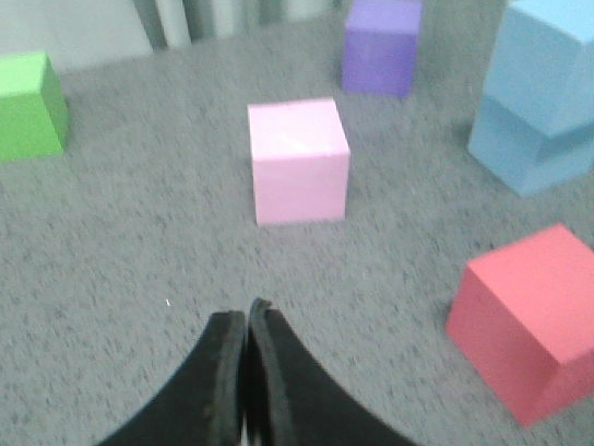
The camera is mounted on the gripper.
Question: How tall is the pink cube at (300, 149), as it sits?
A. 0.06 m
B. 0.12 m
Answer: A

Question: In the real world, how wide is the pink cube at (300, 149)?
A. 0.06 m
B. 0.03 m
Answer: A

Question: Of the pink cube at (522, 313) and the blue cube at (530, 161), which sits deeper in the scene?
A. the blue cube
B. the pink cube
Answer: A

